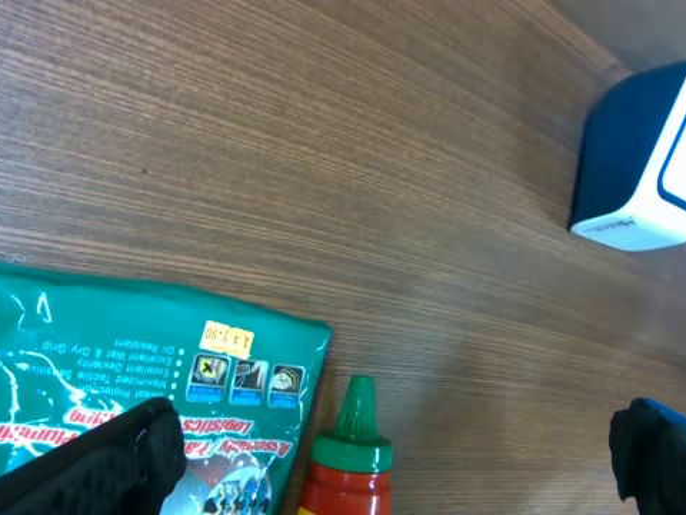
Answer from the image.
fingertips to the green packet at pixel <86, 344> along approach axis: 72 millimetres
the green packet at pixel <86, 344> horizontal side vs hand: left
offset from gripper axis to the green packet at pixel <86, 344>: 121 millimetres to the left, then 35 millimetres down
